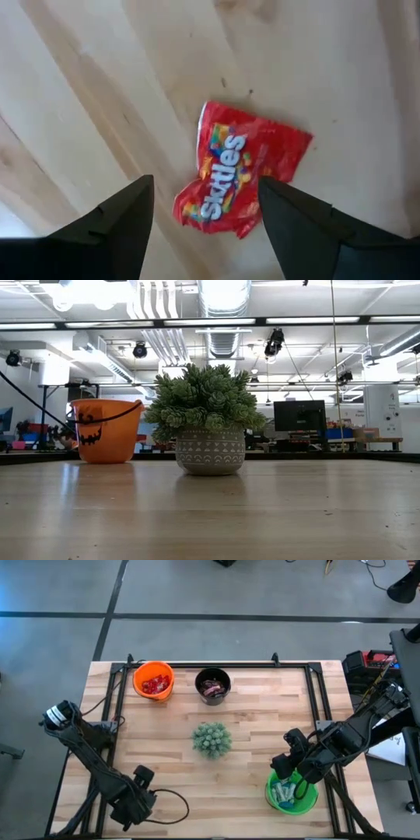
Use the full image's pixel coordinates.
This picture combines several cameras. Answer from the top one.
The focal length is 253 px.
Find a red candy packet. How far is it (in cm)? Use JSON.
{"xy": [239, 173], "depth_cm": 15.0}
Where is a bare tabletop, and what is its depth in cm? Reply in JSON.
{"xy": [50, 101], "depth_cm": 14.6}
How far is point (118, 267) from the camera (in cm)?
6.5
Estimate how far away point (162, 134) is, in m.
0.155
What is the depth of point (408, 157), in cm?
16.6
